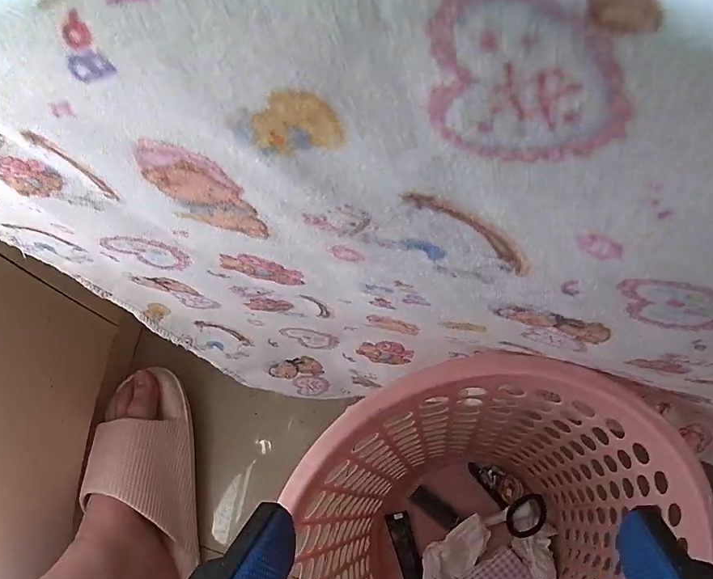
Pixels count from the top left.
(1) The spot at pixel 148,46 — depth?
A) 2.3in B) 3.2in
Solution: A
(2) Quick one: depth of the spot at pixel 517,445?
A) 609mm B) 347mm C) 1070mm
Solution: B
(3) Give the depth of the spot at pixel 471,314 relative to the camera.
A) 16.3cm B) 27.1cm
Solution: A
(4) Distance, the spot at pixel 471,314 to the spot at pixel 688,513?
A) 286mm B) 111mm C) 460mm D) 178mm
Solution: D
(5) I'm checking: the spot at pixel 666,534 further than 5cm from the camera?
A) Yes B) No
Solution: A
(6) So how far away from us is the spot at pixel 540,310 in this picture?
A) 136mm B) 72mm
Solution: A
